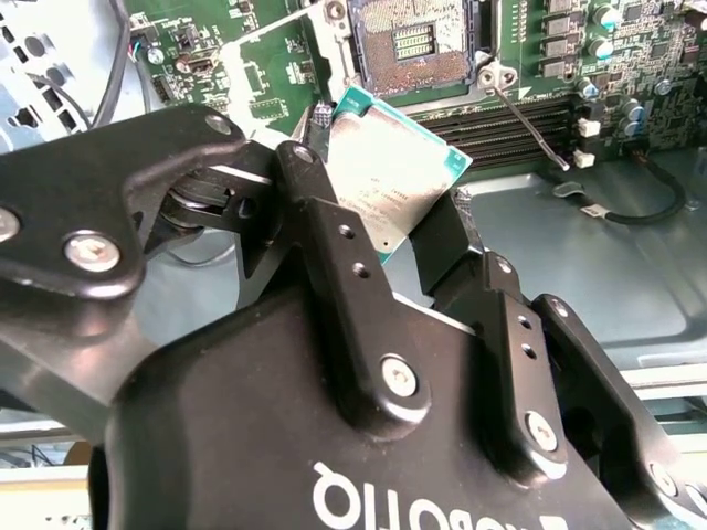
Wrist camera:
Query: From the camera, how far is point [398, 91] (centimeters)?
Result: 23.6cm
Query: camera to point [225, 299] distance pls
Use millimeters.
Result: 252mm
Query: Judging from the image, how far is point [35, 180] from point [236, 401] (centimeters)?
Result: 4.7cm
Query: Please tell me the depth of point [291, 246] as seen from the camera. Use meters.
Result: 0.097m
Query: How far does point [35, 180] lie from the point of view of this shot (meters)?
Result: 0.068m
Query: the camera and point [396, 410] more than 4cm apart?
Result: yes
